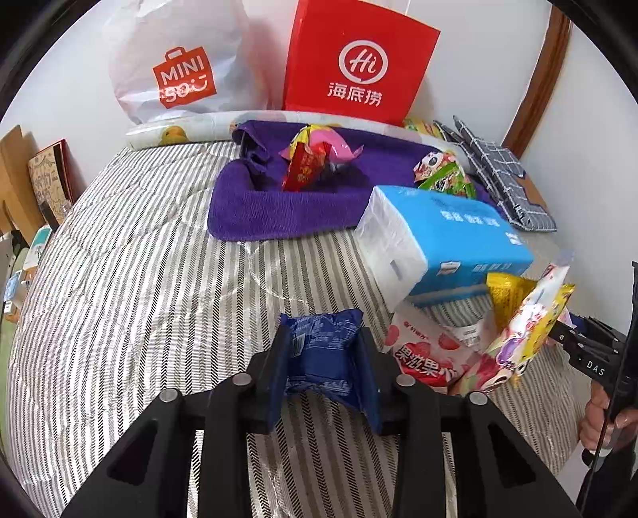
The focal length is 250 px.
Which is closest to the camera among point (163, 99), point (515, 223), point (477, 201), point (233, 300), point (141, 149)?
point (233, 300)

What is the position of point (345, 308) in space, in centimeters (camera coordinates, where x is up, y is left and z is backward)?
(-2.6, -1.5, -16.9)

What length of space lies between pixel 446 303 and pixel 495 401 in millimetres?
96

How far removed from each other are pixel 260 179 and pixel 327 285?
125mm

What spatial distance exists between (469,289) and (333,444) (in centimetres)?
15.9

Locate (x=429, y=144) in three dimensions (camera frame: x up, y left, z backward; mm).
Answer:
(239, -199, -385)

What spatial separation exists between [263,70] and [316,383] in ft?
1.482

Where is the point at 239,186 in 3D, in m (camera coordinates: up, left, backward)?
(0.066, 0.065, -0.175)

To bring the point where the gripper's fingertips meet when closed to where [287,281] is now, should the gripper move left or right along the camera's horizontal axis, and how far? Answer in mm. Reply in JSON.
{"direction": "left", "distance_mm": 26}

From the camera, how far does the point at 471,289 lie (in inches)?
7.12

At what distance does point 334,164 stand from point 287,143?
13.7cm

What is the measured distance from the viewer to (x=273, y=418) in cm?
6.9

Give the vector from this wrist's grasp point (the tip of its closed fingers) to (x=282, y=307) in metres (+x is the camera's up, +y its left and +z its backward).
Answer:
(0.011, 0.027, -0.029)

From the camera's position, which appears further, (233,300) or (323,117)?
(323,117)

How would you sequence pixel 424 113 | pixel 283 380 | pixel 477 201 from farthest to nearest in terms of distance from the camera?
pixel 424 113, pixel 477 201, pixel 283 380

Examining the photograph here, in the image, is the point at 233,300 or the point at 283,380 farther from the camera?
the point at 233,300

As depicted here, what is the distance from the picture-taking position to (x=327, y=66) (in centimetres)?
29.5

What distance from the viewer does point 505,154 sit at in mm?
470

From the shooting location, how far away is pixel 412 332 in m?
0.136

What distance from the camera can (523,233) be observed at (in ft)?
1.111

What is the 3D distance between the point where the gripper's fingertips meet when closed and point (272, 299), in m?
0.049

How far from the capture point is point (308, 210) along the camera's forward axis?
18.7 centimetres

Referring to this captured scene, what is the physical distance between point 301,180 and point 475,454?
202mm

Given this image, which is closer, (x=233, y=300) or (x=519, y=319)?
(x=519, y=319)

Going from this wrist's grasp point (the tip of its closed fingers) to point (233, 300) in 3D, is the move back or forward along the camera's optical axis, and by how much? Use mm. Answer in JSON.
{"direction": "forward", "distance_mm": 25}

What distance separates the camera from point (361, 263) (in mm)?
201

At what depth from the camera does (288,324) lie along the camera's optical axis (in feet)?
0.390
